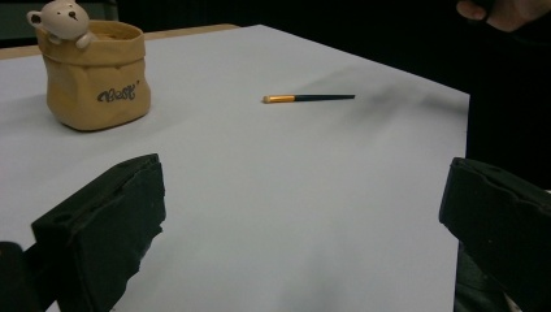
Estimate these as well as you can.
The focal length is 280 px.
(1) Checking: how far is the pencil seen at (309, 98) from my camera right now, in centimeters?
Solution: 38.5
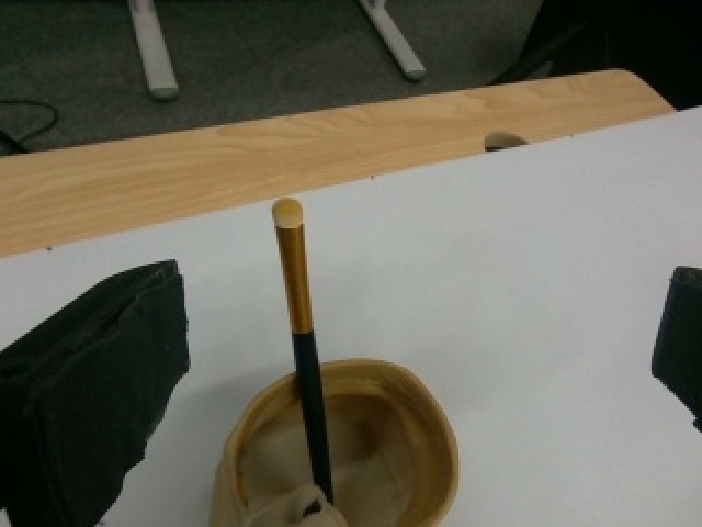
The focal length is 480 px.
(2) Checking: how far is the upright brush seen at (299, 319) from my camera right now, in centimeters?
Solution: 15.4
